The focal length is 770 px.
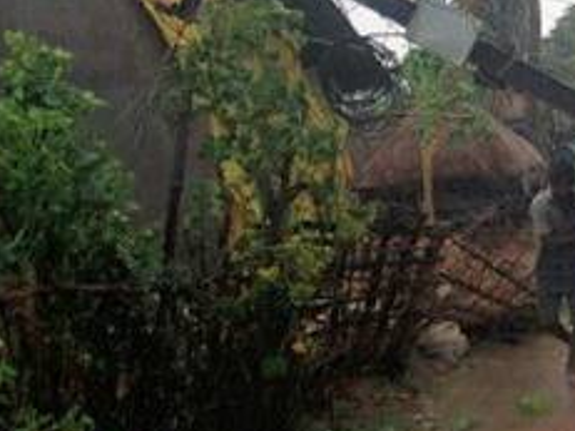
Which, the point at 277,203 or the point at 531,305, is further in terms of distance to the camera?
the point at 531,305

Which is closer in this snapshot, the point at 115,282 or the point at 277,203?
the point at 115,282

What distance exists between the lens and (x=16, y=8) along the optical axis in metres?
6.58

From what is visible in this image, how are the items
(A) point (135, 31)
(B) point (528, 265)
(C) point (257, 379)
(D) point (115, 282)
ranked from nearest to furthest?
(D) point (115, 282)
(C) point (257, 379)
(A) point (135, 31)
(B) point (528, 265)

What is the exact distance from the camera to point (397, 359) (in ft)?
20.5

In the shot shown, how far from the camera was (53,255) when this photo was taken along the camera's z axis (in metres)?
3.58

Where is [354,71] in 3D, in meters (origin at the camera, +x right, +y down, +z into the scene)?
(1.13, -2.31, 12.63)

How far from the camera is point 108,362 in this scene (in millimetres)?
3537

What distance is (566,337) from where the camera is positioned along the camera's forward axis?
630 centimetres

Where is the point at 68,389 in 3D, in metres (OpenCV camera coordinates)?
(-0.82, 0.71, 3.45)

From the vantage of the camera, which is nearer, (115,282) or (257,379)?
(115,282)

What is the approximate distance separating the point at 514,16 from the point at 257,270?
1361cm

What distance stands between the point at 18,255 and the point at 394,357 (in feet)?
11.3

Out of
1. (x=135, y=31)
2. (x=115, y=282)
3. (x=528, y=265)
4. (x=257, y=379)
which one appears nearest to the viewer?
(x=115, y=282)

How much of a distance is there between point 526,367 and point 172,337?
389 centimetres

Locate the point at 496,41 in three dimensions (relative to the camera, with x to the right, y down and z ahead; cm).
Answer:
(178, -151, 645)

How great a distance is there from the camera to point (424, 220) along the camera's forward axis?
5887mm

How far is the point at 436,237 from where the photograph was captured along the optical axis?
19.3 ft

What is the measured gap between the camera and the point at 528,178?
1495cm

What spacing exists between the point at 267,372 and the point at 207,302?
1.99 ft

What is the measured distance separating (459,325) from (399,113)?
846 centimetres

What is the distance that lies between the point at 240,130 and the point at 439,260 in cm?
226

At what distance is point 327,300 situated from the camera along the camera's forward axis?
533 centimetres
